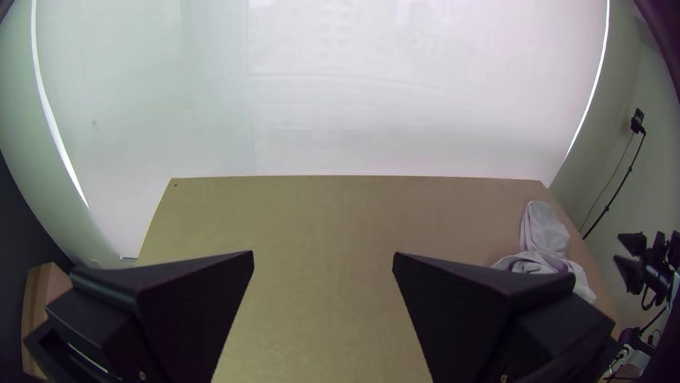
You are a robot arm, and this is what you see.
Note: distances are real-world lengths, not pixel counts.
**The spot at pixel [426, 374] is how far from the spot at pixel [336, 302]?**
Around 17.9 centimeters, point to point.

**Is the spot at pixel [336, 302] less than 56 centimeters away from where the picture was taken? Write 1 for yes and 0 for no.**
1

**For this image, determine the depth of the spot at pixel [435, 103].**
It's roughly 49.3 centimeters from the lens.

**Say the depth of the spot at pixel [373, 267].**
38.9 centimeters or so.

**how far away is the spot at pixel [426, 374] from the camera in this shot**
Somewhere near 25.4 centimeters.

